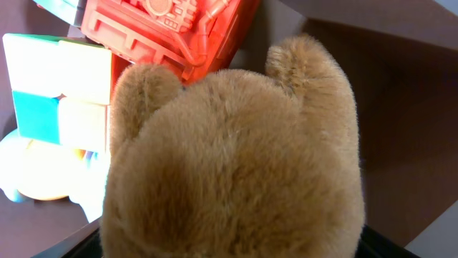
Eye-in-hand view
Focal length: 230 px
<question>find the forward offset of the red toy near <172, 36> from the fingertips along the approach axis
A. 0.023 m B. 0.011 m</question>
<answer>A. 0.023 m</answer>
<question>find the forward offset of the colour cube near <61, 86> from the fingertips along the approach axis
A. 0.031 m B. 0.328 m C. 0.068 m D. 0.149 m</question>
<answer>A. 0.031 m</answer>
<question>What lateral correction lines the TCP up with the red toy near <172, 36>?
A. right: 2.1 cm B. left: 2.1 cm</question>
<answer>B. left: 2.1 cm</answer>
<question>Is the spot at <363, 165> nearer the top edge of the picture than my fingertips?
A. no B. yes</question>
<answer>B. yes</answer>
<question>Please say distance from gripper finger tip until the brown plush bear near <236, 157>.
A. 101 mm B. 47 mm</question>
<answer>B. 47 mm</answer>
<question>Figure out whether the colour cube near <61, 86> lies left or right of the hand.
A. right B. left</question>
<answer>B. left</answer>
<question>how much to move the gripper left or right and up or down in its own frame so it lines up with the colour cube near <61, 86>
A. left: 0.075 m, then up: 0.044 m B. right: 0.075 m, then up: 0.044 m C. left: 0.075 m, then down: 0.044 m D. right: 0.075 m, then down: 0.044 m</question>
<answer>A. left: 0.075 m, then up: 0.044 m</answer>
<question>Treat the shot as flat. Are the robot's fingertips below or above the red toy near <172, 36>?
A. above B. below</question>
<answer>B. below</answer>
